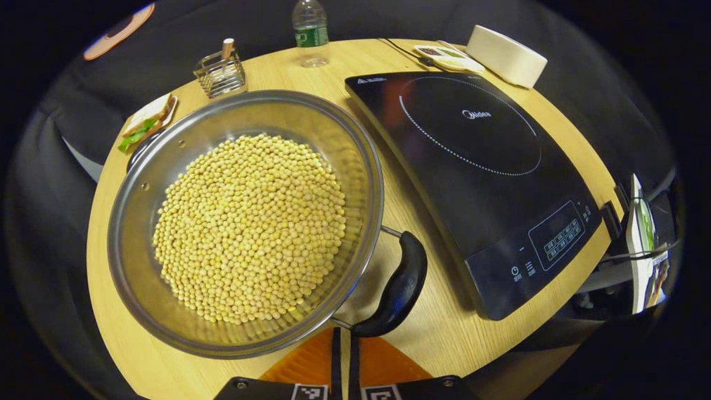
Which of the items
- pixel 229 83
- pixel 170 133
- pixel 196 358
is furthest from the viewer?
pixel 229 83

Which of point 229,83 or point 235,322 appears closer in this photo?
point 235,322

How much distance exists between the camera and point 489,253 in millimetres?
149

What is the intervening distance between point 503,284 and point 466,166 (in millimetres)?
119

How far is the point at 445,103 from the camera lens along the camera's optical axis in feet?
0.761

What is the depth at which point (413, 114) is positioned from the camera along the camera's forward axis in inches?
8.57

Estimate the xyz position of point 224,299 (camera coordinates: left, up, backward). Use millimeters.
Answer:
(108, -91, -145)

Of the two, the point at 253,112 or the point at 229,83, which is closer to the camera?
the point at 253,112

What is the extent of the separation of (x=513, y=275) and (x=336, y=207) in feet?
0.542

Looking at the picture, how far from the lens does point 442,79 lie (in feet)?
0.871

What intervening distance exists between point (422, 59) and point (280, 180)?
1.299ft

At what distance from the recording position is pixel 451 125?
0.696ft

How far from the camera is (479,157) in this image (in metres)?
0.191

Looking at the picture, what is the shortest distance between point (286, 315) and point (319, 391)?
102 mm

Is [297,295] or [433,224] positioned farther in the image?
[433,224]

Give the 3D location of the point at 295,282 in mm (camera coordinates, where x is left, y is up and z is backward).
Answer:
(47, -73, -161)

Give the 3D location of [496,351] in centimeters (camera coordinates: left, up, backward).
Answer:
(-14.6, -16.4, -14.0)

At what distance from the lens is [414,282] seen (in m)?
0.122

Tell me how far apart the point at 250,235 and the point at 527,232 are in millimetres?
247

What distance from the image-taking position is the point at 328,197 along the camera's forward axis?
0.647 feet

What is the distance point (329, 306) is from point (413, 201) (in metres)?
0.145

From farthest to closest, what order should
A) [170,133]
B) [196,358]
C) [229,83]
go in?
1. [229,83]
2. [170,133]
3. [196,358]

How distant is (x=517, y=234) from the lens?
0.156 m
